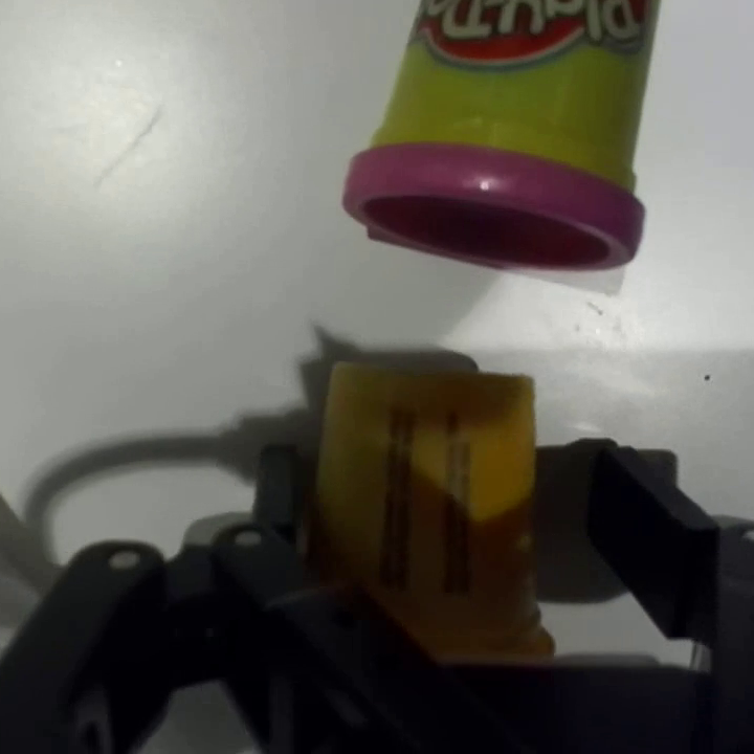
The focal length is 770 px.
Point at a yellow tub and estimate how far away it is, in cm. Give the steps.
Location: (418, 486)
Opposite edges: (314, 512), (531, 512)
Apparent size = 531 - 314 = 217 px
Actual size ≈ 4.0 cm
Distance = focal length · actual size / apparent size = 770 · 4.0 / 217 = 14.2 cm
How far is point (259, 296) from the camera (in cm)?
16.3
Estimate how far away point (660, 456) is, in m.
0.166
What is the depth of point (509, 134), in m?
0.112
